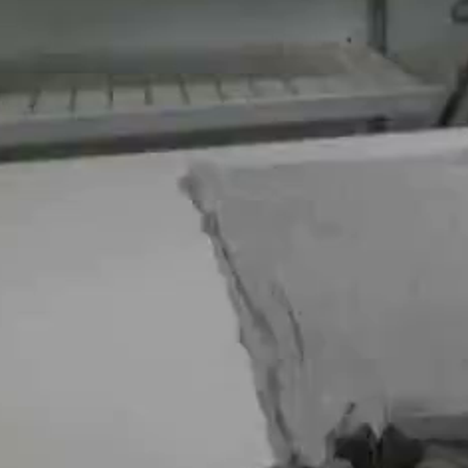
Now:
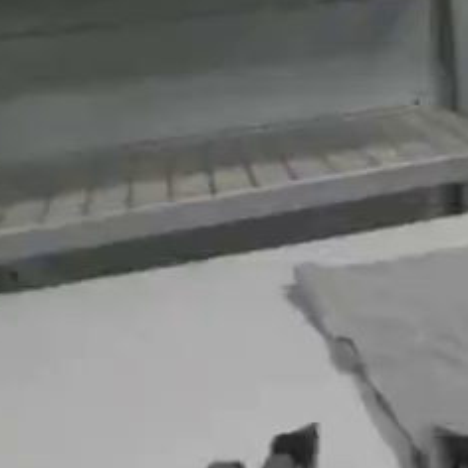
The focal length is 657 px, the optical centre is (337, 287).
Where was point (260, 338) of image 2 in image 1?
[154, 211]
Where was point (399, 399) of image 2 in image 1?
[240, 252]
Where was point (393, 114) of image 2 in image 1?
[326, 49]
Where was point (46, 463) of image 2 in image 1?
out of view
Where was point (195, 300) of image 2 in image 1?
[110, 182]
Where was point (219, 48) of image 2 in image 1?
out of view
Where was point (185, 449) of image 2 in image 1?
[86, 272]
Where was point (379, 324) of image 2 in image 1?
[243, 207]
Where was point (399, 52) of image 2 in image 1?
out of view
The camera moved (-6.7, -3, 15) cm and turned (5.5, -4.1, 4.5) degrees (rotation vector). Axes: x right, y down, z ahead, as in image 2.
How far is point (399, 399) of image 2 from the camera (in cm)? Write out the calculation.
In image 1: (240, 252)
Lens distortion: small
Corrected for the turn = (240, 252) rotated by (-5.5, 4.1, -4.5) degrees = (288, 321)
Disparity in x = 288 - 399 = -111 px
Pixels from centre = 288 - 337 = -49 px
Depth = (focal length × move right - pixels from centre × move ahead) / disparity = (657 × (-6.7) - (-49) × 15) / (-111) = (-4401.9 - (-735)) / (-111) = -3666.9 / (-111) = 33.0 cm
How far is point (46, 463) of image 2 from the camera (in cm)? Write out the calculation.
In image 1: out of view, so can't triangulate
Depth ≈ 30.6 cm
